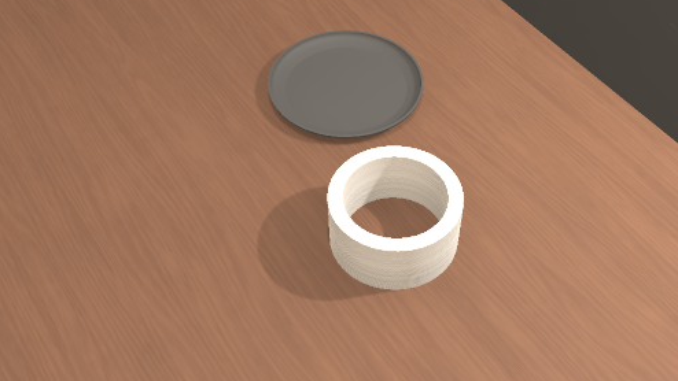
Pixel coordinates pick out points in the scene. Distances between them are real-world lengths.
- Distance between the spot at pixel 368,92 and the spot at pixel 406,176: 0.124 m
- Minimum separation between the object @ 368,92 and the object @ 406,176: 0.049 m
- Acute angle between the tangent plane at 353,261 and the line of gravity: 0 deg
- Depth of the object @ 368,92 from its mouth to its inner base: 0.008 m
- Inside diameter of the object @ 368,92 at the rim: 0.130 m
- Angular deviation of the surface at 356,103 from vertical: 90 deg
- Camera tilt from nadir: 40 deg
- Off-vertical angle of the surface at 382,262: 0 deg
